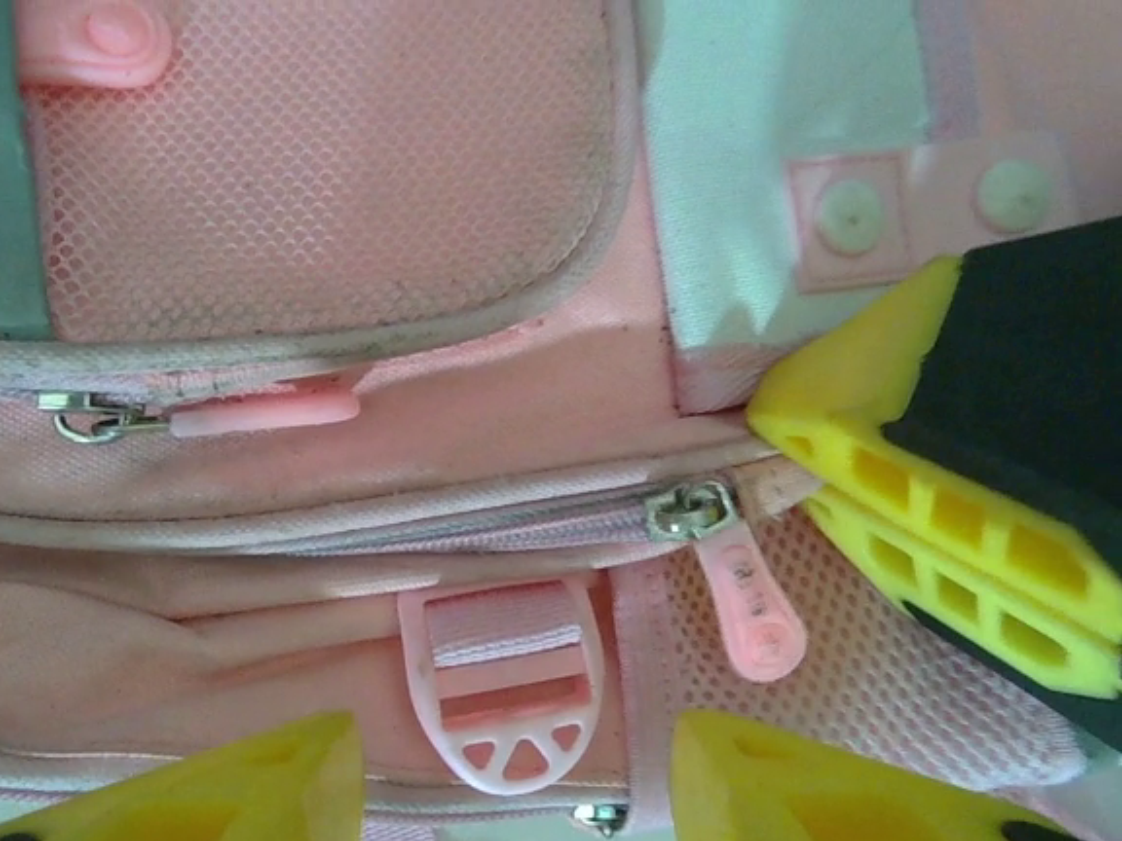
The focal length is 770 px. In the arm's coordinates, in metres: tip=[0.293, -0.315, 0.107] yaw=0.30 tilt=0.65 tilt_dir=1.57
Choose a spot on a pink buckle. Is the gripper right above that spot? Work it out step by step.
Pink buckle: at (505, 660)
Spot straight below the gripper: (480, 720)
Gap right in the picture: about 0.004 m
Gap up in the picture: about 0.009 m
Picture right, in the arm's axes = (cos(yaw), sin(yaw)) = (cos(0.30), sin(0.30)) = (0.955, 0.296)
Picture up, in the arm's axes = (-sin(yaw), cos(yaw)) = (-0.296, 0.955)
Move = gap right * picture right + gap up * picture up = 0.004 * (0.955, 0.296) + 0.009 * (-0.296, 0.955) = (0.001, 0.010) m
Goal = tip + move = (0.293, -0.315) + (0.001, 0.010) = (0.294, -0.305) m
Length of the move = sqrt(0.001^2 + 0.010^2) = 0.010 m
Lined up (within 0.02 m)? 0.010 < 0.02, so yes
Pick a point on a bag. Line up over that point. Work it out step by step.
Bag: at (300, 374)
Spot straight below the gripper: (480, 720)
Gap right in the picture: about -0.028 m
Gap up in the picture: about 0.053 m
Picture right, in the arm's axes = (cos(yaw), sin(yaw)) = (cos(0.30), sin(0.30)) = (0.955, 0.296)
Picture up, in the arm's axes = (-sin(yaw), cos(yaw)) = (-0.296, 0.955)
Move = gap right * picture right + gap up * picture up = -0.028 * (0.955, 0.296) + 0.053 * (-0.296, 0.955) = (-0.042, 0.042) m
Goal = tip + move = (0.293, -0.315) + (-0.042, 0.042) = (0.251, -0.273) m
Length of the move = sqrt((-0.042)^2 + 0.042^2) = 0.059 m
Already lined up (within 0.02 m)? 0.059 >= 0.02, so no
